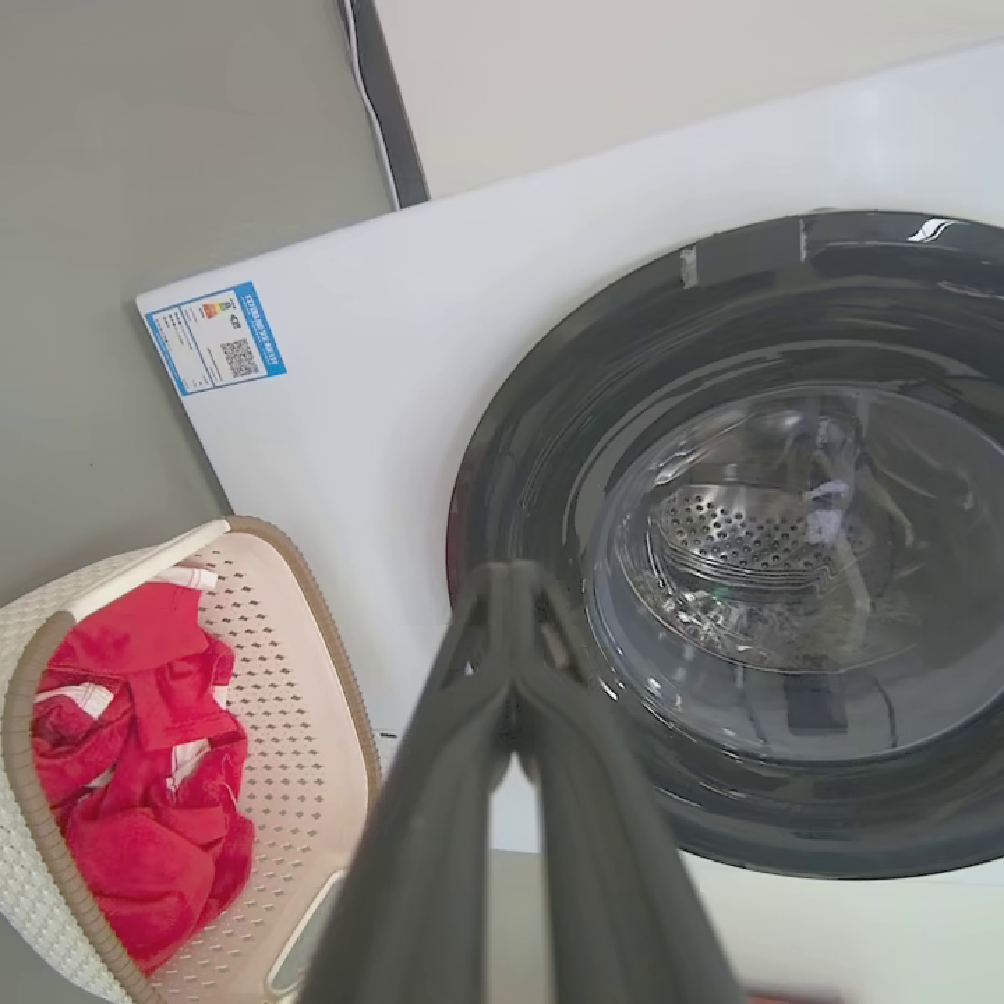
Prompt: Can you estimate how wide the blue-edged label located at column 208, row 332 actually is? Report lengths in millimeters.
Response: 62

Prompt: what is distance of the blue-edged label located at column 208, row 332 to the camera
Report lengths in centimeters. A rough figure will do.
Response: 49

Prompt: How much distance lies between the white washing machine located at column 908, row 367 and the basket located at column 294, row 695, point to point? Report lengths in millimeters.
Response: 468

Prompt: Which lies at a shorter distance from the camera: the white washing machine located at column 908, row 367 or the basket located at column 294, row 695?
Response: white washing machine

